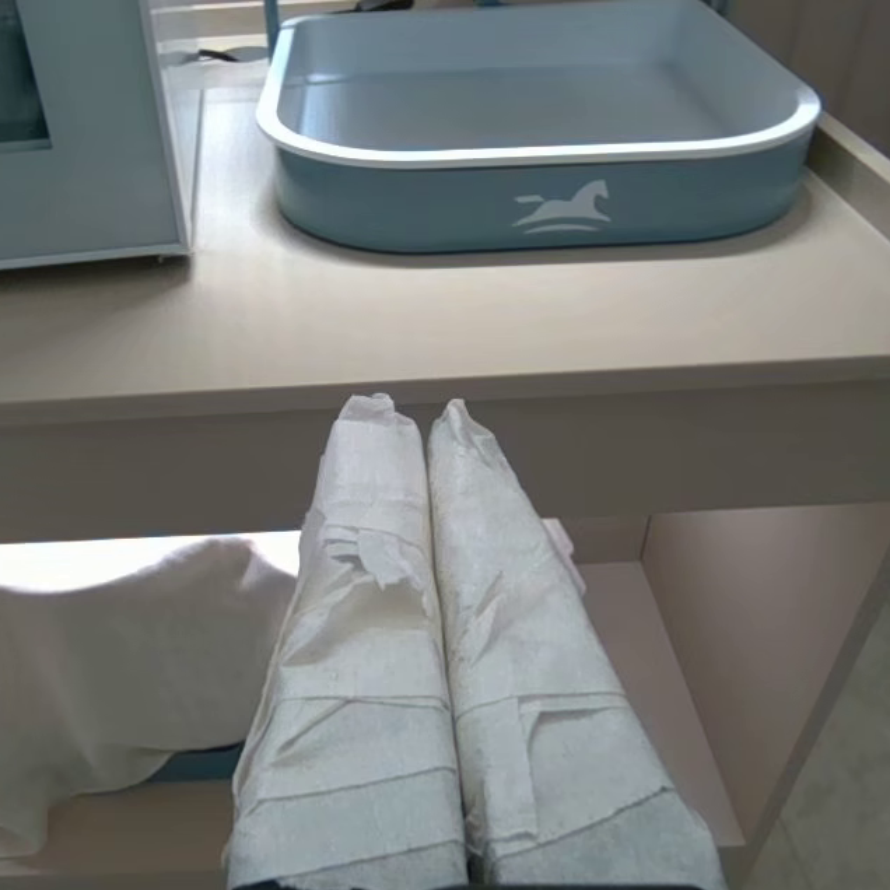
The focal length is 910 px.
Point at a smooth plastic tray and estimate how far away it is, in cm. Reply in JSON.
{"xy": [553, 123], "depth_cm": 68.5}
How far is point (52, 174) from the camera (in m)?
0.488
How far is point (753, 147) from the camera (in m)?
0.499
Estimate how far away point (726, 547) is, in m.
0.782
